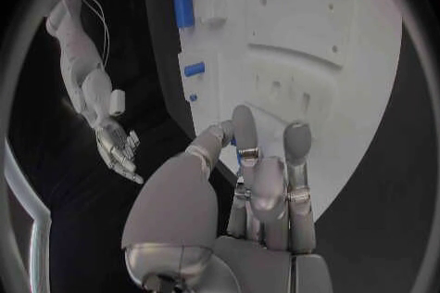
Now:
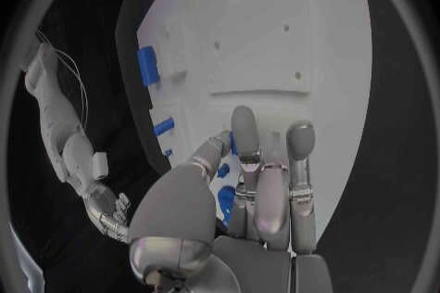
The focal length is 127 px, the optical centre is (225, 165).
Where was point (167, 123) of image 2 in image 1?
[198, 67]
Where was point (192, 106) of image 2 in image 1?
[226, 53]
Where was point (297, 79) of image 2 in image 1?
[334, 52]
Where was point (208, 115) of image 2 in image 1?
[243, 65]
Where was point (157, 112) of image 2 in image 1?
[186, 56]
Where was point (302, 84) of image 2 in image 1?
[337, 58]
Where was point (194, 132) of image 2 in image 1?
[224, 79]
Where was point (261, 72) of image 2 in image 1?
[302, 37]
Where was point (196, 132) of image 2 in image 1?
[227, 79]
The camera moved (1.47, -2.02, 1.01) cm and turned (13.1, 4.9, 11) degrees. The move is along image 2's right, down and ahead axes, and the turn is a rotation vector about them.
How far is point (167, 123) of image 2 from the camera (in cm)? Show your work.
Match in image 1: (198, 67)
Lens distortion: too large to triangulate
Estimated depth ≈ 19.9 cm
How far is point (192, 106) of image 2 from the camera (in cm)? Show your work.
Match in image 1: (226, 53)
Lens distortion: too large to triangulate
Estimated depth ≈ 17.8 cm
